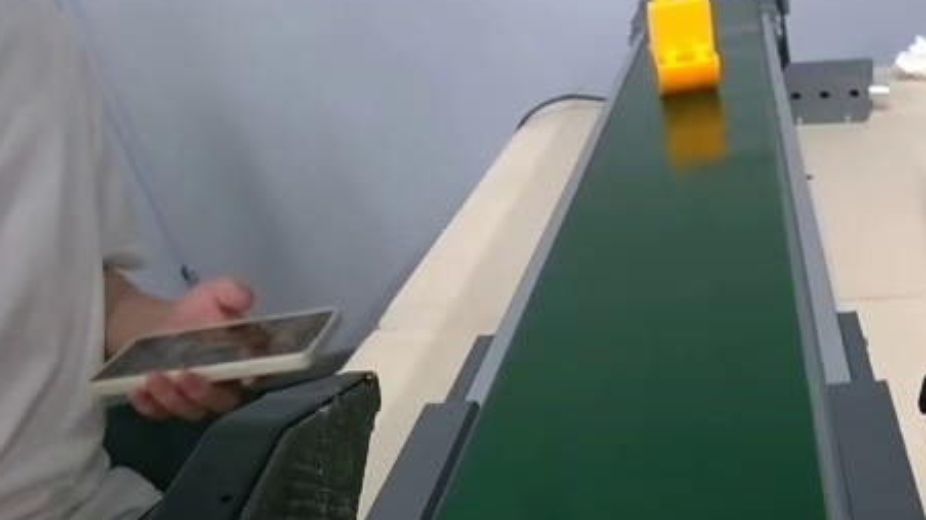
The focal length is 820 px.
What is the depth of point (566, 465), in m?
0.174
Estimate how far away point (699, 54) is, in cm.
41.7
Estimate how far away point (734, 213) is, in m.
0.273
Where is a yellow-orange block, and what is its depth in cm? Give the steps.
Position in the image: (681, 21)
Edge pixels: (650, 45), (712, 35)
Size in pixels = sqrt((712 - 650)^2 + (45 - 35)^2) = 63 px
Physical size ≈ 3.3 cm
Depth = focal length * physical size / size in pixels = 820 * 3.3 / 63 = 43.0 cm
